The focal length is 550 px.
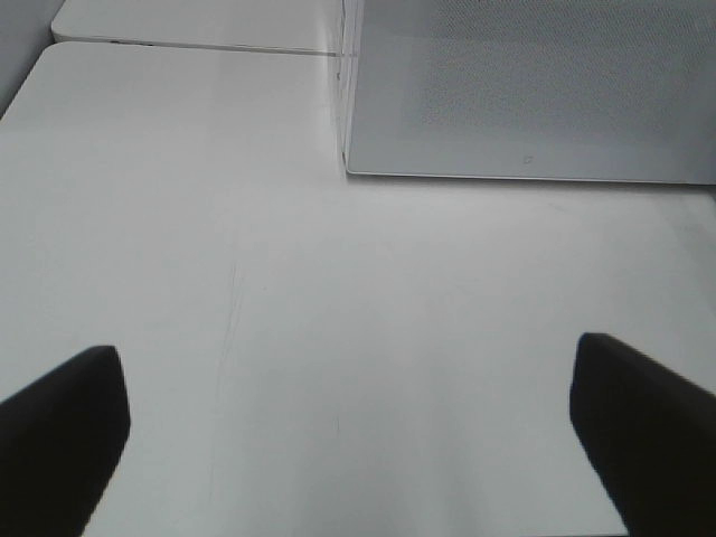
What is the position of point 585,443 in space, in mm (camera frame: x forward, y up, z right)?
(117, -42, 48)

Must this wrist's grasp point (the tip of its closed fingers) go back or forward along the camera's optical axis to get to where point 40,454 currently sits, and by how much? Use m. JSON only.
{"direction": "back", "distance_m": 0.031}

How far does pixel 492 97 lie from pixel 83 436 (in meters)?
0.446

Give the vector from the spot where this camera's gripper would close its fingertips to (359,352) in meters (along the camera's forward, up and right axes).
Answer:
(0.296, -0.051, 0.003)

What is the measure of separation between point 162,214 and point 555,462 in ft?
1.230

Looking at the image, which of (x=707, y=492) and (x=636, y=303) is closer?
(x=707, y=492)

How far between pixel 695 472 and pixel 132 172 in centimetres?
53.2

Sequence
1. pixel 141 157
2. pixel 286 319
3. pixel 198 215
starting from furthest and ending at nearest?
pixel 141 157
pixel 198 215
pixel 286 319

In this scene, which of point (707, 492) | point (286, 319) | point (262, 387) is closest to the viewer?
point (707, 492)

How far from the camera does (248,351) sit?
41.1 cm

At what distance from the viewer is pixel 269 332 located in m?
0.423

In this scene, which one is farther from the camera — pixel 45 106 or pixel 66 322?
pixel 45 106

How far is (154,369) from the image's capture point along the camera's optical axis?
0.396 m

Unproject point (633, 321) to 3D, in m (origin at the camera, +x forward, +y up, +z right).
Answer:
(0.453, -0.063, 0.226)

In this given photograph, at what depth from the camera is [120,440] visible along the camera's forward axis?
0.117 m

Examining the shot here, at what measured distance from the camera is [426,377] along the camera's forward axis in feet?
1.334

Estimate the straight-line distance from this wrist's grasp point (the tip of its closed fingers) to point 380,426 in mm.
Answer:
275

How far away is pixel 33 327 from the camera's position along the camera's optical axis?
0.413 metres

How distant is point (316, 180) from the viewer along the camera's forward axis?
0.543 m

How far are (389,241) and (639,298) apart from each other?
21.6 cm

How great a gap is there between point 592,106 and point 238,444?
40.4cm

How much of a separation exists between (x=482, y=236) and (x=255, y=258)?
20.6 centimetres

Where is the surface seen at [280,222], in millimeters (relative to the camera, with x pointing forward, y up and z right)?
(503, 20, -69)

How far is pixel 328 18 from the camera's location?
2.523 ft

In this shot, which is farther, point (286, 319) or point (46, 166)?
point (46, 166)

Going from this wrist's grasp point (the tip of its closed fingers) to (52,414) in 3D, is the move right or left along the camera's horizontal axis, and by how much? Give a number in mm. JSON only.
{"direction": "left", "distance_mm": 51}

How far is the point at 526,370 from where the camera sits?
41.6 centimetres
